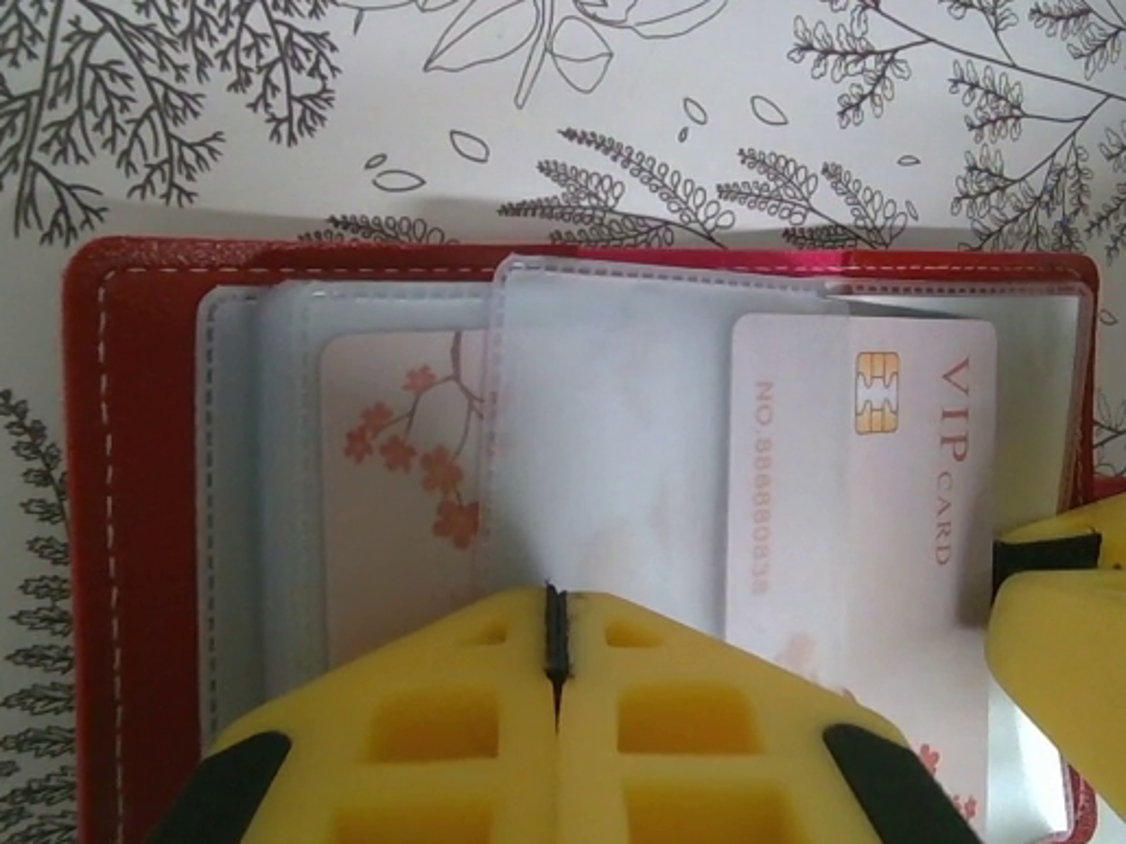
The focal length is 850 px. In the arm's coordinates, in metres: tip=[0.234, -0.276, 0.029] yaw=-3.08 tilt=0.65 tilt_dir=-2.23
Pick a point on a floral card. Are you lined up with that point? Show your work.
Floral card: at (405, 477)
Spot straight below the gripper: (498, 597)
Gap right in the image ~ -0.016 m
Gap up in the image ~ 0.018 m
Image right, in the arm's axes = (cos(yaw), sin(yaw)) = (cos(-3.08), sin(-3.08)) = (-0.998, -0.062)
Image up, in the arm's axes = (-sin(yaw), cos(yaw)) = (0.062, -0.998)
Move = gap right * image right + gap up * image up = -0.016 * (-0.998, -0.062) + 0.018 * (0.062, -0.998) = (0.017, -0.017) m
Goal = tip + move = (0.234, -0.276) + (0.017, -0.017) = (0.251, -0.293) m
Distance to move = sqrt(0.017**2 + (-0.017)**2) = 0.024 m
Lined up (within 0.02 m)? 0.024 >= 0.02, so no
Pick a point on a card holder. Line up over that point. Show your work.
Card holder: at (141, 543)
Spot straight below the gripper: (498, 597)
Gap right in the image ~ -0.041 m
Gap up in the image ~ 0.013 m
Image right, in the arm's axes = (cos(yaw), sin(yaw)) = (cos(-3.08), sin(-3.08)) = (-0.998, -0.062)
Image up, in the arm's axes = (-sin(yaw), cos(yaw)) = (0.062, -0.998)
Move = gap right * image right + gap up * image up = -0.041 * (-0.998, -0.062) + 0.013 * (0.062, -0.998) = (0.042, -0.010) m
Goal = tip + move = (0.234, -0.276) + (0.042, -0.010) = (0.276, -0.286) m
Distance to move = sqrt(0.042**2 + (-0.010)**2) = 0.043 m
Lined up before the move (within 0.02 m)? 0.043 >= 0.02, so no
